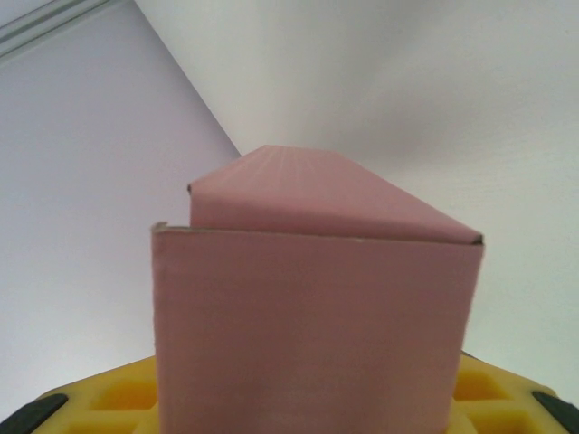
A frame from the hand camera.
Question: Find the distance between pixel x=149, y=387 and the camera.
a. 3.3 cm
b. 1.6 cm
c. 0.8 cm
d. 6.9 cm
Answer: d.

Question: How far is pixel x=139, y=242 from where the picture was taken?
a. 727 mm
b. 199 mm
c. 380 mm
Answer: a.

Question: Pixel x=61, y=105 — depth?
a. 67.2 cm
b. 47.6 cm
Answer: a.

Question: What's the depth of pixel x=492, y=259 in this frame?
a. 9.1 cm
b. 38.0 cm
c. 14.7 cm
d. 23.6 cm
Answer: d.

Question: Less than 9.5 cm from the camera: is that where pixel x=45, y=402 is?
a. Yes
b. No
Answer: a.

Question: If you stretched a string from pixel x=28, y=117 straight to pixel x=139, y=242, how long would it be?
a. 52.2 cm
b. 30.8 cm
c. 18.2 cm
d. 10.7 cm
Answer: b.

